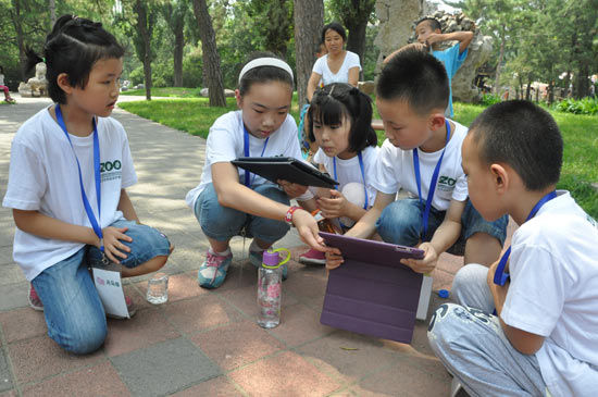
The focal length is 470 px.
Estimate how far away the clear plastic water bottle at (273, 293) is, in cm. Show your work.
Opposite edges: (277, 248), (264, 328)
Real size ≈ 38.1 cm
Apparent size = √((277 - 264)² + (328 - 248)²) = 81 px
Distance from the camera = focal length · real size / apparent size = 470 · 38.1 / 81 = 221.1 cm
